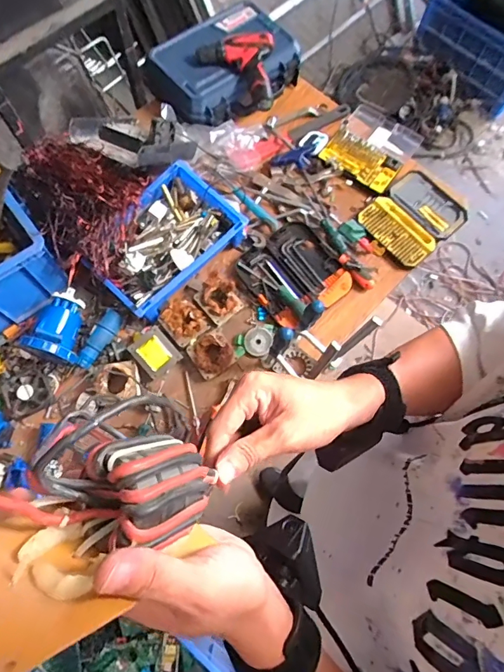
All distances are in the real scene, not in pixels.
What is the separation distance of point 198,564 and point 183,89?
1125mm

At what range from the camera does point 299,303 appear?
0.936m

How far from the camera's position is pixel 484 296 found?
193.5 cm

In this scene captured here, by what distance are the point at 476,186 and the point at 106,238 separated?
219.0 cm

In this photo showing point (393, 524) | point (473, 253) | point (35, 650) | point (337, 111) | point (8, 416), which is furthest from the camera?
point (473, 253)

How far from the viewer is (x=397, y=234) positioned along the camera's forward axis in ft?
3.407

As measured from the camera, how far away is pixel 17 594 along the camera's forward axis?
17.5 cm

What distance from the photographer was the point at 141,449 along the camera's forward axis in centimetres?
22.1

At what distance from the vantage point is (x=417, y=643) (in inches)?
10.43

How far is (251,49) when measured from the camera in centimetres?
103.4

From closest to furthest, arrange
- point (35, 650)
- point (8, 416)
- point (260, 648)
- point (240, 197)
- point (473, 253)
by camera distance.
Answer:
point (35, 650), point (260, 648), point (8, 416), point (240, 197), point (473, 253)

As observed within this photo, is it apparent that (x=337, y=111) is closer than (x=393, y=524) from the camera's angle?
No

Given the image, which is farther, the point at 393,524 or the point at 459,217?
the point at 459,217

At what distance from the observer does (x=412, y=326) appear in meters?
1.829

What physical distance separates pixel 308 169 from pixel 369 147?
7.76 inches

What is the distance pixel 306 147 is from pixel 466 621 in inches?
42.88

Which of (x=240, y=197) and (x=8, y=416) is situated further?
(x=240, y=197)

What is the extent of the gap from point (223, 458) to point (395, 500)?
183 millimetres

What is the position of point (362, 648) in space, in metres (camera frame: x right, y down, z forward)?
(0.100, 0.283, 0.381)

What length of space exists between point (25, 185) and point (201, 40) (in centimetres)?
61.5

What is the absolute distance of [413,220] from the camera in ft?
3.471

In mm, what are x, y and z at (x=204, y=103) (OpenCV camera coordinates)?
(-116, -573, 1037)

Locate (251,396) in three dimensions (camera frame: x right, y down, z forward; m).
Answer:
(-0.001, 0.043, 0.302)
